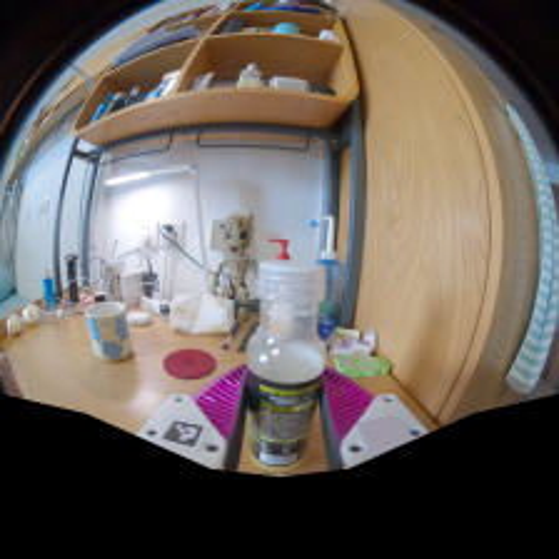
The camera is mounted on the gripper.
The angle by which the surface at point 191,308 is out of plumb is 23°.
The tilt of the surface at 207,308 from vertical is 31°.
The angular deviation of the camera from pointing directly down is 80°.
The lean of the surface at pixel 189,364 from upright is 90°.
